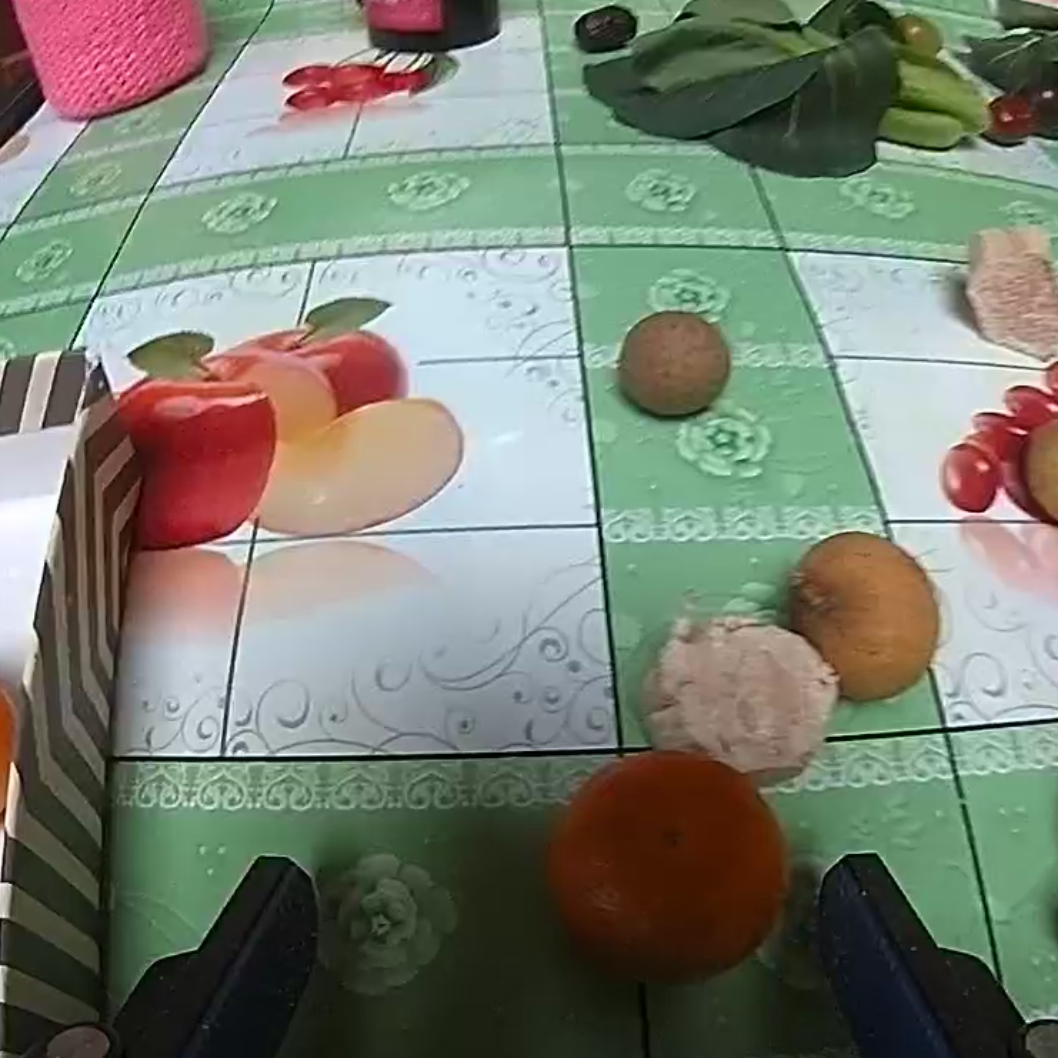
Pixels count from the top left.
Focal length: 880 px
> If a sensor reports each object's distance from the lens in meters, which reading would be higher, the pink bottle seen at (104, 0) or the orange seen at (667, 864)?
the pink bottle
> Raising the minimum range of a depth filter until one of the pink bottle seen at (104, 0) or the orange seen at (667, 864) is dropped, which goes first?
the orange
> Measuring how far the orange seen at (667, 864) is from the pink bottle seen at (104, 0), with the tape's end hooked on the orange seen at (667, 864), which way does the tape run across the photo: right or left?
left
> Which direction would be a mistaken instruction for sliding from the pink bottle seen at (104, 0) over to the orange seen at (667, 864) in this image, left or right?
left
